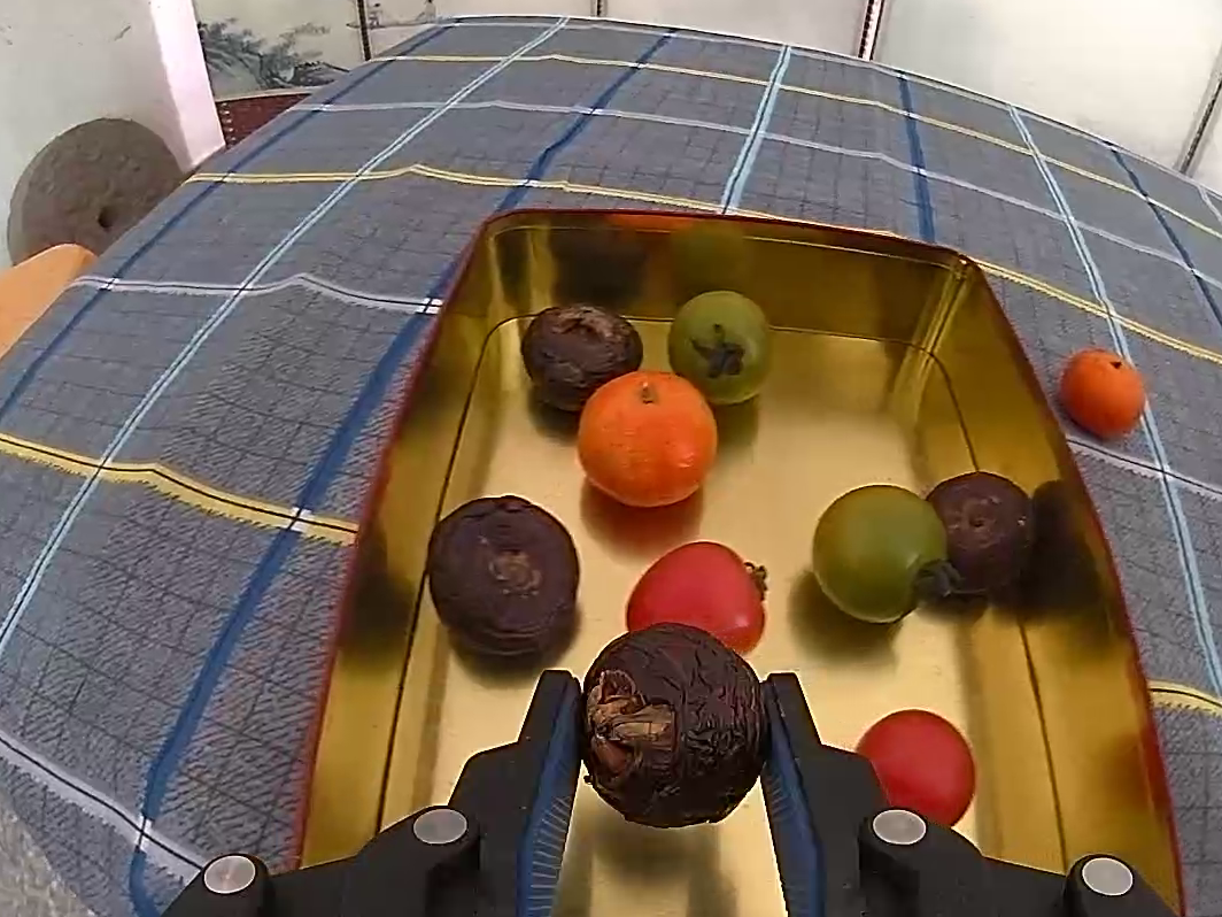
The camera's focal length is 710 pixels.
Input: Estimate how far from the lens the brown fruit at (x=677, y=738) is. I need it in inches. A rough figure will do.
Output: Measured from the camera, the brown fruit at (x=677, y=738) is 4 inches away.
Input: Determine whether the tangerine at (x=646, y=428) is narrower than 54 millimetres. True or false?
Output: True
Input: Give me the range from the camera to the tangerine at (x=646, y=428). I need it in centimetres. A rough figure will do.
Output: The camera is separated from the tangerine at (x=646, y=428) by 19 centimetres.
